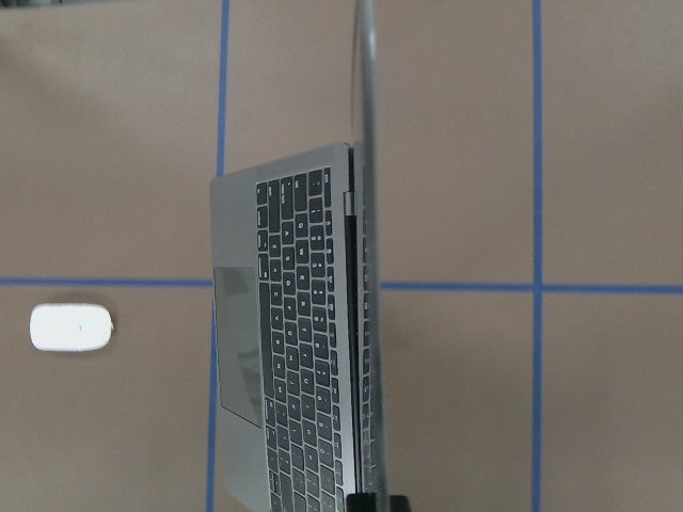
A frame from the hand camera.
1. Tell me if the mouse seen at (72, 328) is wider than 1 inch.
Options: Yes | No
Yes
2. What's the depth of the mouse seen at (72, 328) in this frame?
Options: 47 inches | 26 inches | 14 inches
26 inches
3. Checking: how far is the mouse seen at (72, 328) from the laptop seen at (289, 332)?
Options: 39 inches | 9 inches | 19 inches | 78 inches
19 inches
